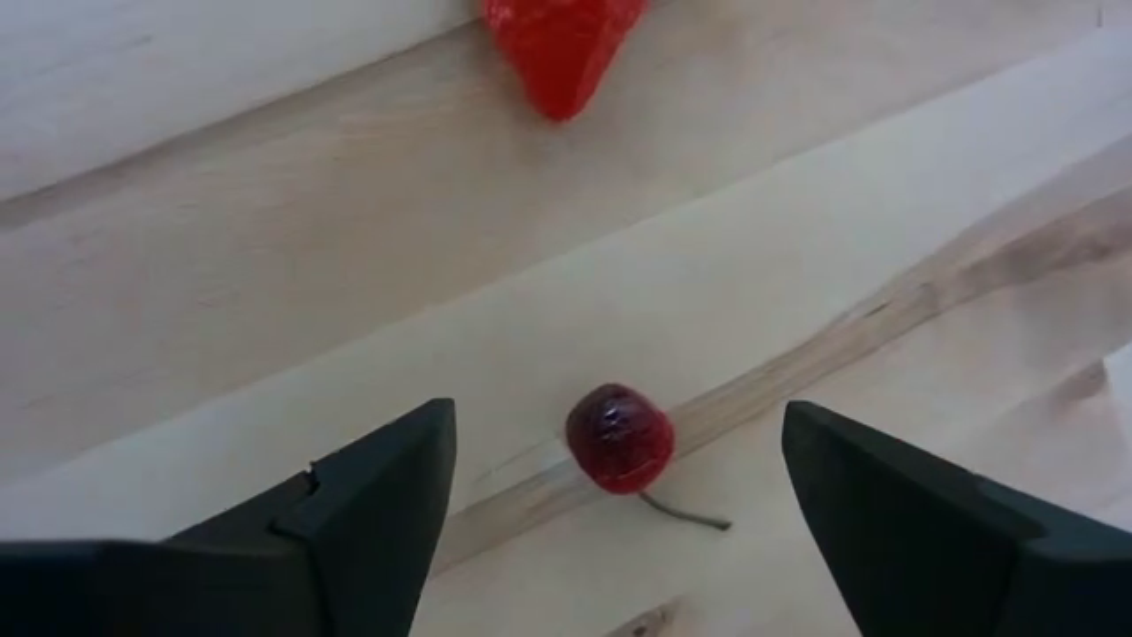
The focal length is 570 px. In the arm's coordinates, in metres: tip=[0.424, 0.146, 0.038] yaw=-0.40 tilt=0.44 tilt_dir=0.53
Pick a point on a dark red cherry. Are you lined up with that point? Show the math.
Dark red cherry: pixel (618, 439)
Where the gripper would land: (608, 417)
Offset right in the image: about 0.002 m
Offset up in the image: about -0.004 m
Image right, in the arm's axes = (cos(yaw), sin(yaw)) = (cos(-0.40), sin(-0.40)) = (0.921, -0.389)
Image up, in the arm's axes = (-sin(yaw), cos(yaw)) = (0.389, 0.921)
Move = offset right * image right + offset up * image up = 0.002 * (0.921, -0.389) + (-0.004) * (0.389, 0.921) = (0.000, -0.004) m
Target = tip + move = (0.424, 0.146) + (0.000, -0.004) = (0.424, 0.142) m
Distance to move = sqrt(0.000^2 + (-0.004)^2) = 0.004 m
Lined up (within 0.02 m)? 0.004 < 0.02, so yes
